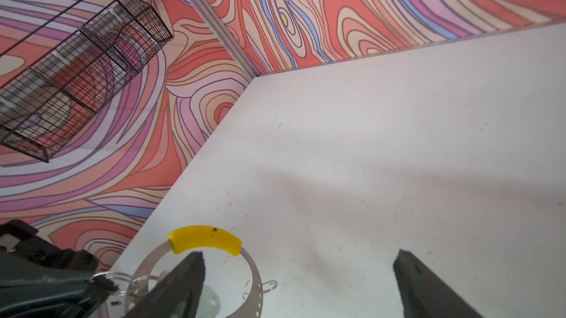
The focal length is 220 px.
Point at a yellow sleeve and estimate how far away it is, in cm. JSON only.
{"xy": [204, 239], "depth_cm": 18.6}
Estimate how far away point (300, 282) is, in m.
0.29
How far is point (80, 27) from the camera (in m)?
0.53
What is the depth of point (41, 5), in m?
0.49
